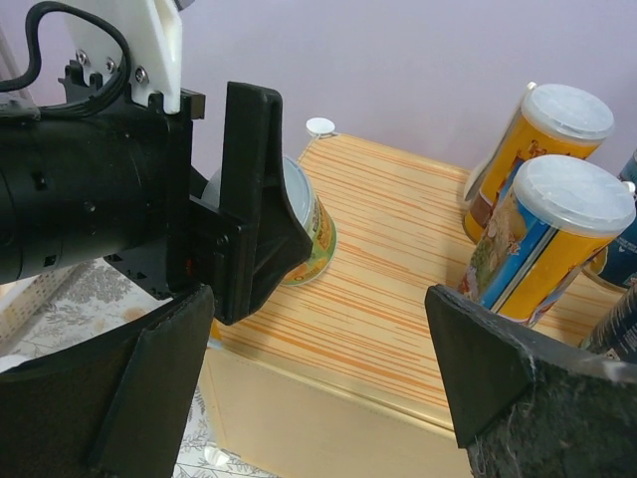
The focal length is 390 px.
**Question:** To grab the white lid near [562, 110], do I steer left or right?
**Answer:** Right.

**Question:** What is the separation between the fingertips and the pale-lidded can near [562, 208]?
**Answer:** ~15.4 cm.

**Question:** How far does the hand need to go straight ahead to be even with the white lid near [562, 110]?
**Answer:** ~18.4 cm.

